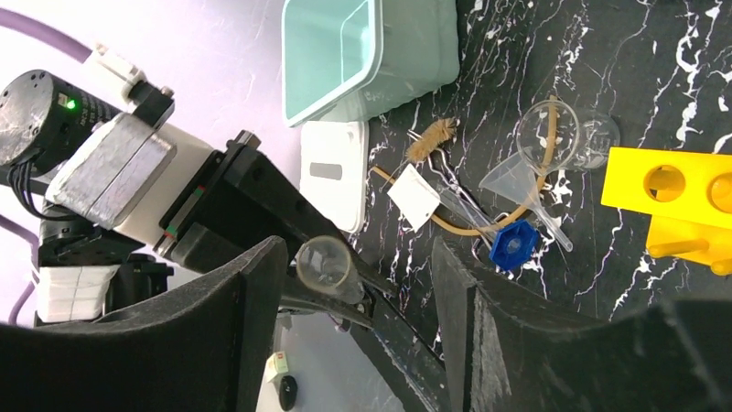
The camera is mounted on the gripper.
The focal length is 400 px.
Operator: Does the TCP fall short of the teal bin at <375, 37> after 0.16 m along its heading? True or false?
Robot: true
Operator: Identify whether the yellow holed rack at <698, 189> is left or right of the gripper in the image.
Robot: right
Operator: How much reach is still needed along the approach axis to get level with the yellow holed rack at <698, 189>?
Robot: roughly 0.056 m
